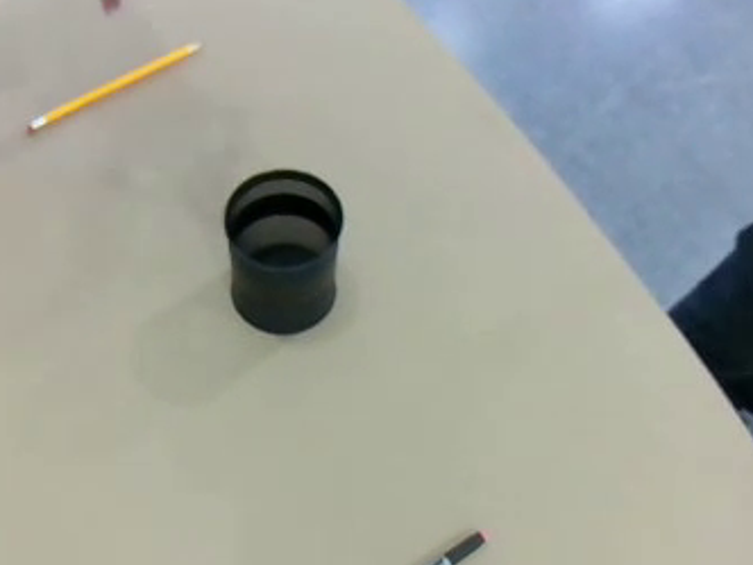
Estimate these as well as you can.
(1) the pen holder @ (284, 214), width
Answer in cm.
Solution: 7.2 centimeters
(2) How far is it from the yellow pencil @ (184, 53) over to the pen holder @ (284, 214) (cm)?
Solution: About 25.8 centimeters, straight-line.
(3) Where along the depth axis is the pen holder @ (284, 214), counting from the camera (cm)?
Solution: 59.3 centimeters.
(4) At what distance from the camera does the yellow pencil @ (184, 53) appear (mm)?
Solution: Estimated at 732 millimeters.
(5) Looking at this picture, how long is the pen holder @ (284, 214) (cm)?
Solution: Maybe 12.2 centimeters.
